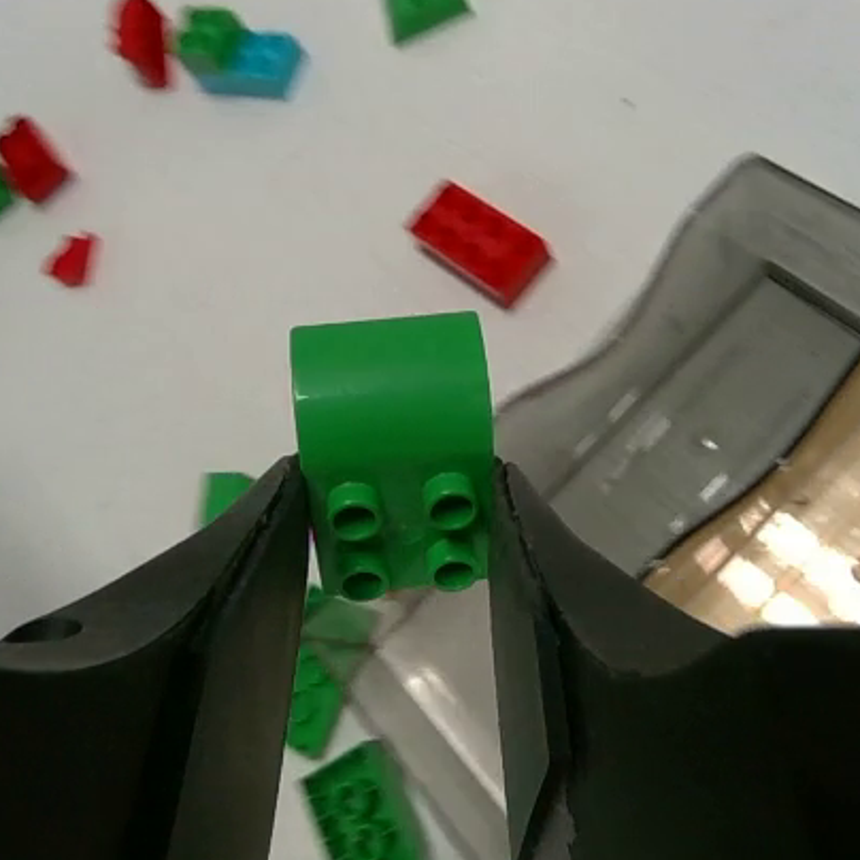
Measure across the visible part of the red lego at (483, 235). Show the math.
True size: about 3.3 cm
Edges: (458, 271), (500, 213)
Apparent size = sqrt((500 - 458)^2 + (271 - 213)^2) = 72 px
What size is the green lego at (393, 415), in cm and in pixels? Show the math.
True size: about 4.8 cm
Edges: (385, 319), (408, 586)
Apparent size = sqrt((408 - 385)^2 + (586 - 319)^2) = 268 px
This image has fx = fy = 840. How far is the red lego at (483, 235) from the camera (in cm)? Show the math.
Distance from the camera = focal length * true size / apparent size = 840 * 3.3 / 72 = 38.5 cm
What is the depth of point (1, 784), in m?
0.048
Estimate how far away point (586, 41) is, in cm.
42.3
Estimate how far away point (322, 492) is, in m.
0.137
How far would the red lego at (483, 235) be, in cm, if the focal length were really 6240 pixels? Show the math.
Distance from the camera = focal length * true size / apparent size = 6240 * 3.3 / 72 = 286.0 cm
